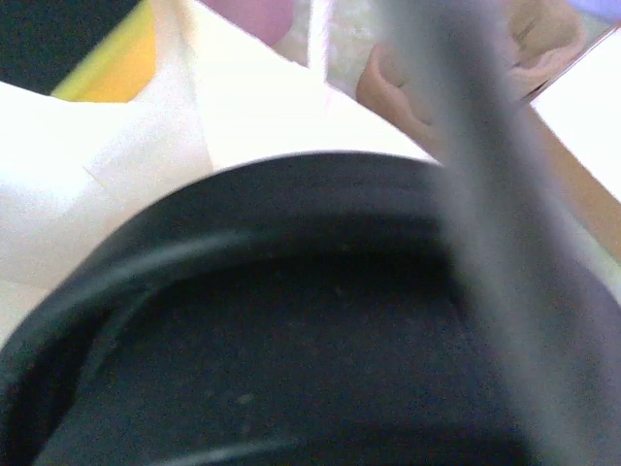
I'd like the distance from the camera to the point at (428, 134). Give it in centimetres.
Roughly 30.6 centimetres from the viewpoint.
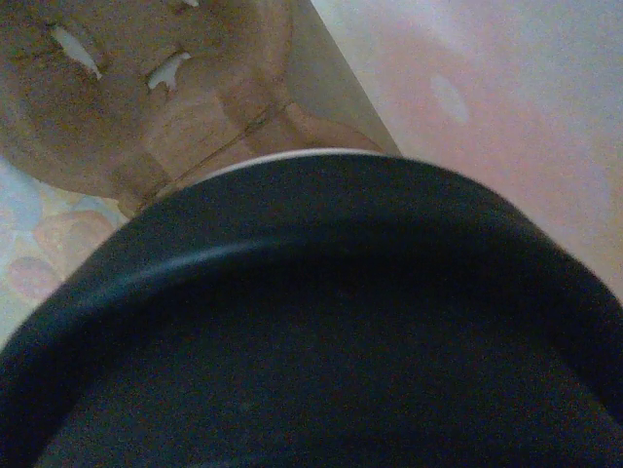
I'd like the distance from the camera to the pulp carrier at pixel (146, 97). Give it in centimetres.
Roughly 14.5 centimetres from the viewpoint.
